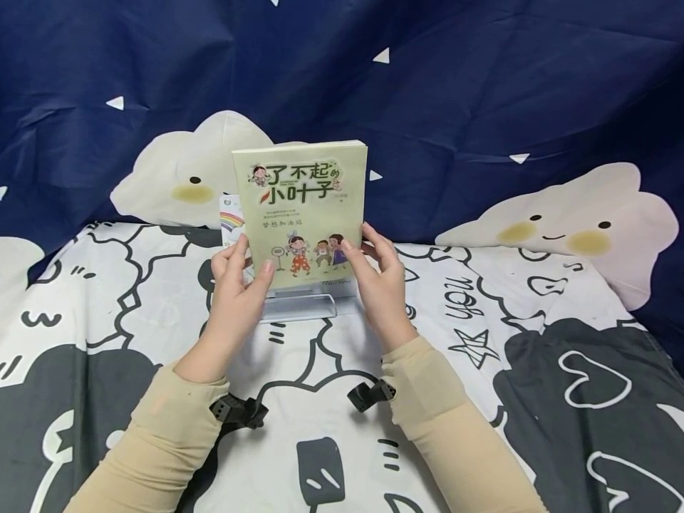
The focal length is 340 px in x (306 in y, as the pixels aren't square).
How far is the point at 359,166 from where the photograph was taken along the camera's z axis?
0.391 meters

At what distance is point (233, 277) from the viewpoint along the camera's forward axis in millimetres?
365

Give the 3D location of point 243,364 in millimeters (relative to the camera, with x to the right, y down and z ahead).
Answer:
(-138, 169, 475)

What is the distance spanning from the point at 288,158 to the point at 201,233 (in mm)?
396

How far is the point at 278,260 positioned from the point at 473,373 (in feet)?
1.084

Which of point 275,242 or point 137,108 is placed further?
point 137,108

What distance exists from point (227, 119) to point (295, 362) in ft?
1.379

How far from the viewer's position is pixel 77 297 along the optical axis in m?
0.531

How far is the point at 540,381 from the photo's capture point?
49.4 centimetres

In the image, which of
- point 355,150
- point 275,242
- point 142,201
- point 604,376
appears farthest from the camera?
point 142,201

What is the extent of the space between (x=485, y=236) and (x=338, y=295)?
13.66 inches

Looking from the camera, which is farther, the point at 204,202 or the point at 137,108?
the point at 204,202

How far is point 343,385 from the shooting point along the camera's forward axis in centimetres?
46.4

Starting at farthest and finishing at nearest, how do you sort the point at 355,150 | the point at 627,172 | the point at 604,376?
the point at 627,172
the point at 604,376
the point at 355,150

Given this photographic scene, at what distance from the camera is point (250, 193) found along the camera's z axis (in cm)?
39.1

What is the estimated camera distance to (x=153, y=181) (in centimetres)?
60.9

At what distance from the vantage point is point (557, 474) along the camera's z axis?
15.84 inches

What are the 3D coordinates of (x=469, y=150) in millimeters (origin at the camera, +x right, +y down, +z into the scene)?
(200, -185, 541)

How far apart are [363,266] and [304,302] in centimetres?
22.1

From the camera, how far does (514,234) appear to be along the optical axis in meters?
0.698

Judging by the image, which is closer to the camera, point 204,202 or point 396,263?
point 396,263

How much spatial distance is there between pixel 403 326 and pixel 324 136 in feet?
1.210

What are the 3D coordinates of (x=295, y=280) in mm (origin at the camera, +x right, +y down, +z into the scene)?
(-66, 38, 482)
